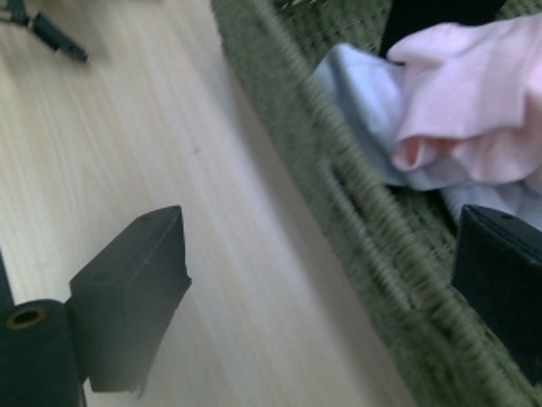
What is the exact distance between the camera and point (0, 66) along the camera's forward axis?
0.309m

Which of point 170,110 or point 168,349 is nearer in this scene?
point 168,349

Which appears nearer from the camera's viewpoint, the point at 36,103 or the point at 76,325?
the point at 76,325

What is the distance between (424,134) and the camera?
0.622 feet

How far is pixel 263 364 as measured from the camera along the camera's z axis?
0.227 meters

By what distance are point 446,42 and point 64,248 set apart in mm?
276

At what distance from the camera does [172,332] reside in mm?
237

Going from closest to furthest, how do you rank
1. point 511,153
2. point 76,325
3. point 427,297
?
1. point 76,325
2. point 427,297
3. point 511,153

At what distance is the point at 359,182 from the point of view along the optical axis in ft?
0.441

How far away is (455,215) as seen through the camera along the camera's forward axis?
0.227 m

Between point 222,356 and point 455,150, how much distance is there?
0.594 feet

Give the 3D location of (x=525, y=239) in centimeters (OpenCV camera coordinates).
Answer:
(5.2, 0.7, 7.4)

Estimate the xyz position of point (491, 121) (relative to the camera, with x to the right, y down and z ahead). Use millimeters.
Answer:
(111, -41, 182)

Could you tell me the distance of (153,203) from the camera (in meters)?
0.263

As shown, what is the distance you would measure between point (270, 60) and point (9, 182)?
22.2cm

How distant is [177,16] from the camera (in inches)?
12.14

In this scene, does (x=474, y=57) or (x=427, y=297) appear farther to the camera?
(x=474, y=57)

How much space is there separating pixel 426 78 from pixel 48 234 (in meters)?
0.261

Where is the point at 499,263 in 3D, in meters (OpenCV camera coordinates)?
(0.049, 0.013, 0.077)

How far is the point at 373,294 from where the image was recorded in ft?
0.640

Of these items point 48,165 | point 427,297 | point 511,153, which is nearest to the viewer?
point 427,297

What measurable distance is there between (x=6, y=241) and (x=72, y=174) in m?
0.063
